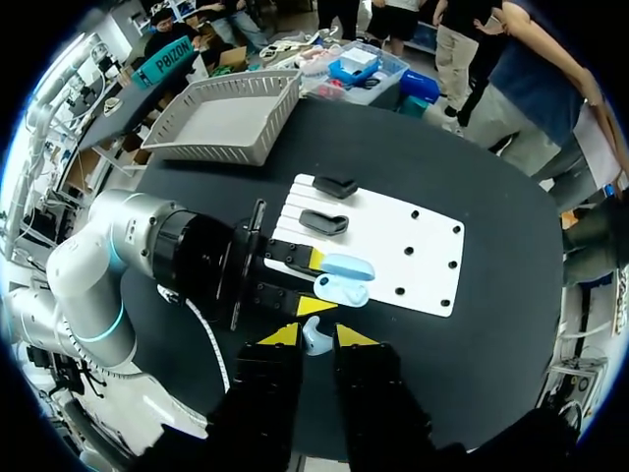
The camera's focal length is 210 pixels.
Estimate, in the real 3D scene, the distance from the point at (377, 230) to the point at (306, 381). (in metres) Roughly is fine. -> Around 0.25 metres.
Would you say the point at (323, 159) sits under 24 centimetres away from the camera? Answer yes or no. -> No.
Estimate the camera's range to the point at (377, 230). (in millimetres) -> Around 299 millimetres.
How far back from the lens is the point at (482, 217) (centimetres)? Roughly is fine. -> Around 30 centimetres.
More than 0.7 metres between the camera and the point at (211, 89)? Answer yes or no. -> No.
